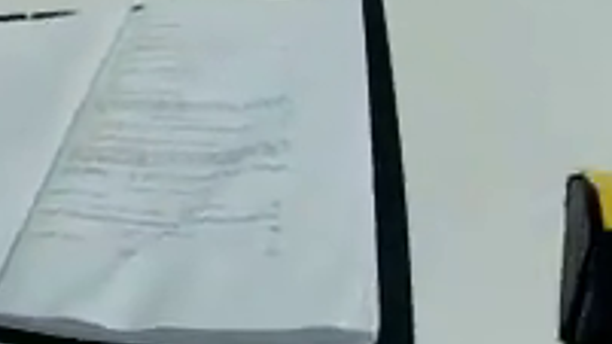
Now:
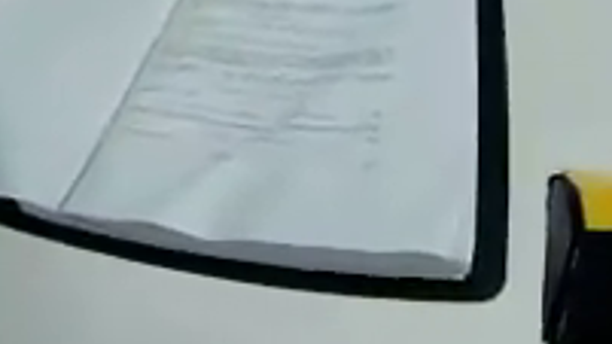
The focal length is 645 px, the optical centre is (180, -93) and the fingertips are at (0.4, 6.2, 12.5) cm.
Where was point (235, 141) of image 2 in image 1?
[143, 237]
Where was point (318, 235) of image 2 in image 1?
[228, 319]
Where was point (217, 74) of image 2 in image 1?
[123, 175]
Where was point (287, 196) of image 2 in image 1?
[196, 285]
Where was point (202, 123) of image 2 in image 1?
[110, 222]
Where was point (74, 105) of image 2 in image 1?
out of view
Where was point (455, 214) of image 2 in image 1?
[357, 289]
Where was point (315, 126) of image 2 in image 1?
[218, 218]
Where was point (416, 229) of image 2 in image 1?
[321, 306]
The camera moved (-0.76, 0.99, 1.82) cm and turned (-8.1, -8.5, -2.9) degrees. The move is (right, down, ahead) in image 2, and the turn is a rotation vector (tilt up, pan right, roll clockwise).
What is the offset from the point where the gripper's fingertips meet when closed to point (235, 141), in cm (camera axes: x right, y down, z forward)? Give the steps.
In image 1: (143, 237)
Lens distortion: too large to triangulate
Estimated depth ≈ 29.3 cm
Right of the camera ≈ 2.6 cm
Down from the camera ≈ 11.2 cm
From the fingertips = (right, down, depth) − fingertips = (2.6, 11.2, 29.3) − (0.4, 6.2, 12.5) = (2.2, 5.0, 16.8) cm
Would the fingertips close on that exact spot? no
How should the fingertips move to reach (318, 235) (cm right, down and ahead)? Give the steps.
In image 1: (228, 319)
Lens distortion: too large to triangulate
Estimated depth ≈ 23.2 cm
Right of the camera ≈ 5.6 cm
Down from the camera ≈ 13.3 cm
From the fingertips = (right, down, depth) − fingertips = (5.6, 13.3, 23.2) − (0.4, 6.2, 12.5) = (5.2, 7.1, 10.7) cm
Would the fingertips close on that exact spot? no
